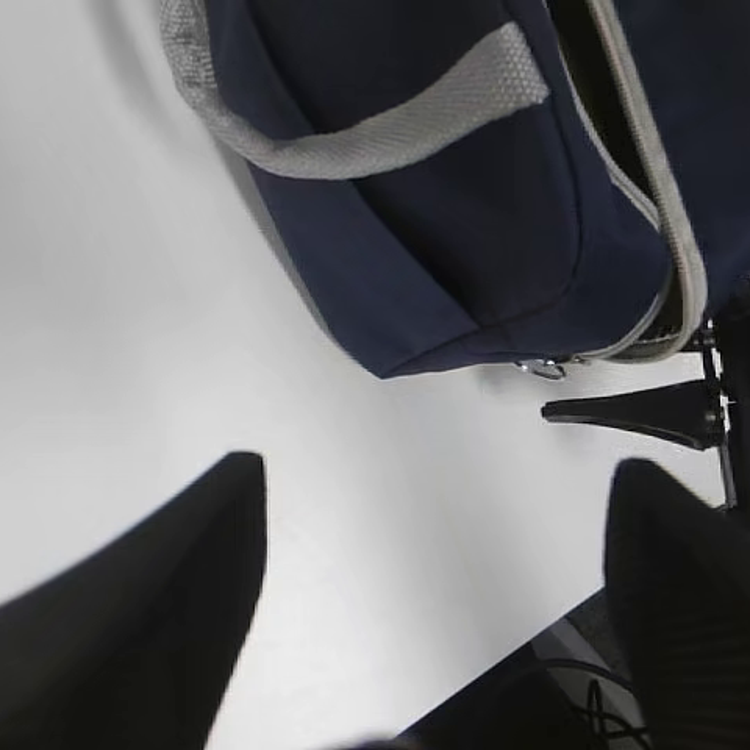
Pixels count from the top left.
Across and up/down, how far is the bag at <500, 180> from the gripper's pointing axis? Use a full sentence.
The gripper should go 1.6 cm to the right and 3.9 cm up.
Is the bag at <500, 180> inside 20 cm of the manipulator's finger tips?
yes
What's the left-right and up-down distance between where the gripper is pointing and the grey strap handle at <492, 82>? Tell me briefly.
I'd say 1.2 cm to the right and 6.6 cm up.
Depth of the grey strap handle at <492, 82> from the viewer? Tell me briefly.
Around 19.6 cm.
